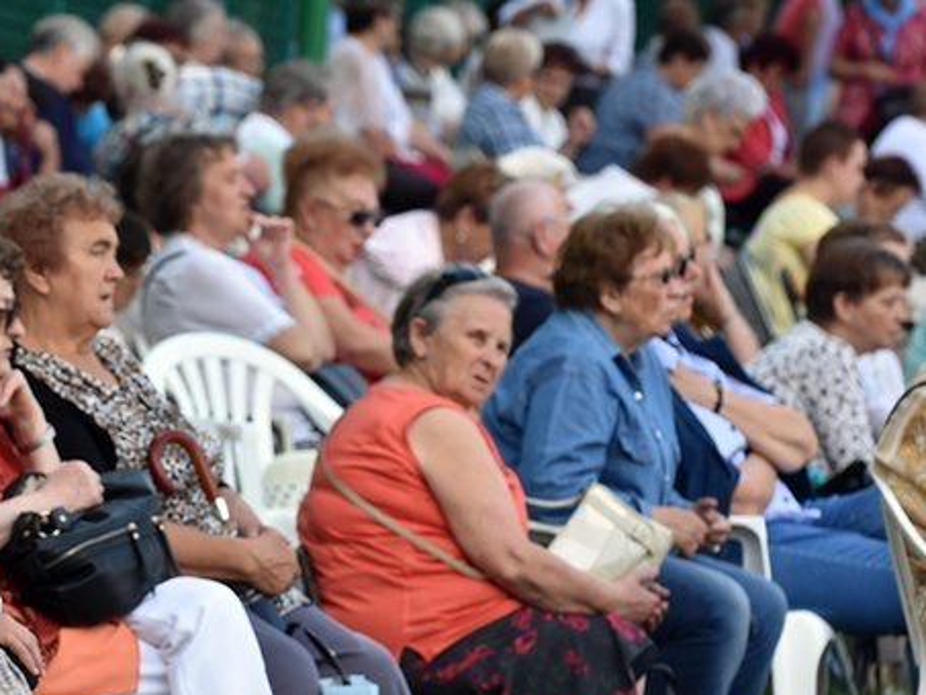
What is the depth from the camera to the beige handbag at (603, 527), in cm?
1249.2
